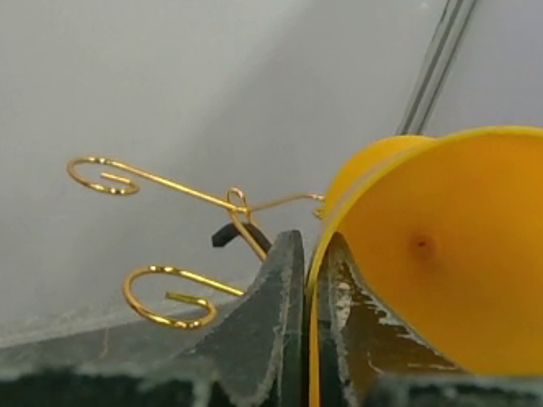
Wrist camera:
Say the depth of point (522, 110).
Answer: 33.6 in
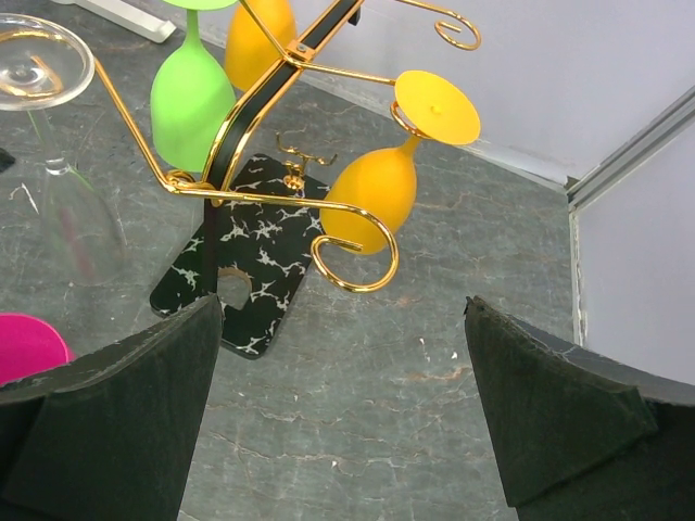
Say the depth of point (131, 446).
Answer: 3.4 in
